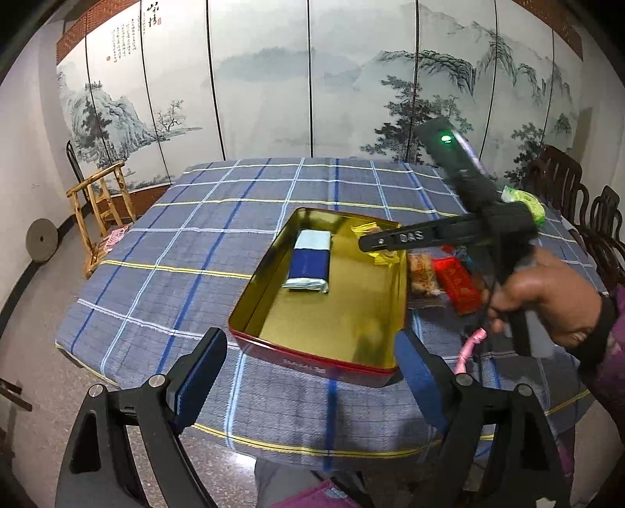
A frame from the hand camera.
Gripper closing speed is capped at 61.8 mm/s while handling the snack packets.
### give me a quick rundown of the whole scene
A round table with a blue plaid cloth holds an open gold-lined tin and several small snack packets. A person's hand on the right holds a black handheld device, and black gripper jaws reach in from the bottom. Behind the table is a wall of panels painted with mountains and trees, with wooden chairs on both sides.

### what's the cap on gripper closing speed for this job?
61.8 mm/s

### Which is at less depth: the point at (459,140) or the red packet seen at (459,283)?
the point at (459,140)

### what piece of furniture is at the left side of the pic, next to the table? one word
Chair

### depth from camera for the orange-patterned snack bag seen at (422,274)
~31.4 cm

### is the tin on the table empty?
No, there are packets in it.

